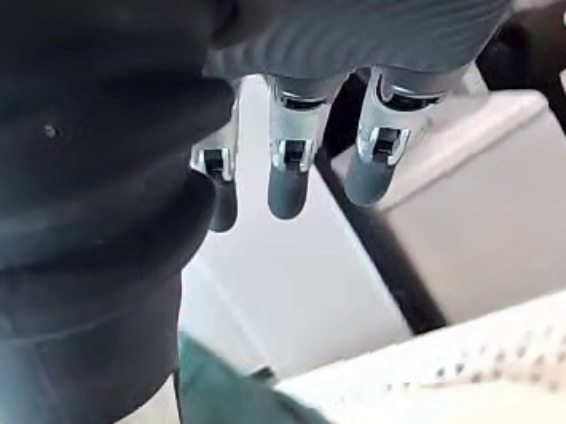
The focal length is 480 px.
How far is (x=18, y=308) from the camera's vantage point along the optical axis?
0.06 metres

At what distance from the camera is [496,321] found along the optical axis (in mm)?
247

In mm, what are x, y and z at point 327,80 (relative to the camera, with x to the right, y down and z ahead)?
(13, -39, 150)

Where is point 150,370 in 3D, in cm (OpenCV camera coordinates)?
(-2.0, 2.5, 7.1)

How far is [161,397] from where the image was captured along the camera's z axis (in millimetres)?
75

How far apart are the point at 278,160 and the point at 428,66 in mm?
87

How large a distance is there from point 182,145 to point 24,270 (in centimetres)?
2.6

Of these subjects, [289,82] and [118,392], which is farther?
[289,82]

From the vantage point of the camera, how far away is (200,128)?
0.07 meters

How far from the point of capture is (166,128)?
0.06 m

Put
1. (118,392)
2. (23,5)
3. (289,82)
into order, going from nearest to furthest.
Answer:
(23,5) → (118,392) → (289,82)

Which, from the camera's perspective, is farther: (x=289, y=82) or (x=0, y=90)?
(x=289, y=82)

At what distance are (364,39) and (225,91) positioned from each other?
0.03 meters

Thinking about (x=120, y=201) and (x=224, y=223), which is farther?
(x=224, y=223)

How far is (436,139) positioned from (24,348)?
1.776 ft

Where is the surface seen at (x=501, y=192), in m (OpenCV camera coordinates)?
(0.216, -0.018, 0.514)

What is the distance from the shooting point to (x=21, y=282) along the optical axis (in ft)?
0.19

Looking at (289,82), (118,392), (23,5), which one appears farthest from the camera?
(289,82)

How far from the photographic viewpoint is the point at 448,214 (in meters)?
0.51

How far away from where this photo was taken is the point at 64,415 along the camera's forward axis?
6.5 centimetres

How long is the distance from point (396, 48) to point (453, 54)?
0.046ft

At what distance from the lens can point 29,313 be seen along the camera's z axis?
0.06 m
